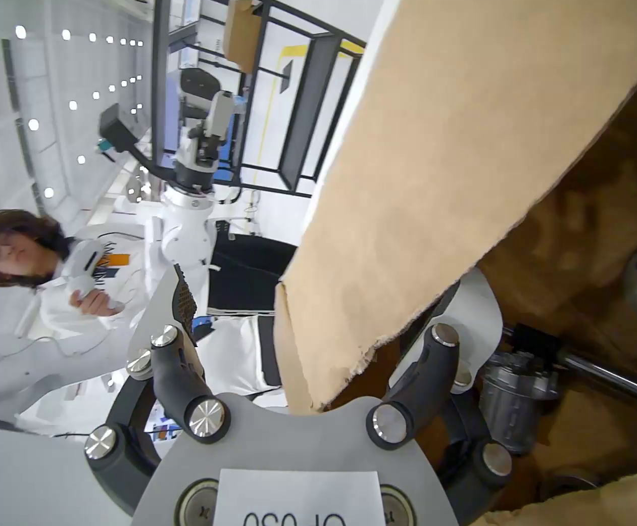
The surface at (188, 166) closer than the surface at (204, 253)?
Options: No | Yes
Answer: Yes
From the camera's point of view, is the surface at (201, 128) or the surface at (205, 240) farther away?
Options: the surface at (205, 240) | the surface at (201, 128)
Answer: the surface at (205, 240)
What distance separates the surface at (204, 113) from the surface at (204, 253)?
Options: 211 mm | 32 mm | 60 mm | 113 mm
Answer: 211 mm
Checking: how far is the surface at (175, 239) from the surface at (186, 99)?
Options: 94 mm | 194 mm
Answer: 194 mm
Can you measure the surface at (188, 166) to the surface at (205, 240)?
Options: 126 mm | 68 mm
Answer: 126 mm
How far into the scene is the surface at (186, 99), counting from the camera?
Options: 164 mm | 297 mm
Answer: 297 mm
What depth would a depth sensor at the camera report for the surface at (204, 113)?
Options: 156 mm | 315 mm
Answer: 315 mm
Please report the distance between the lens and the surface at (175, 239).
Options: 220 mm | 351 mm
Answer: 351 mm
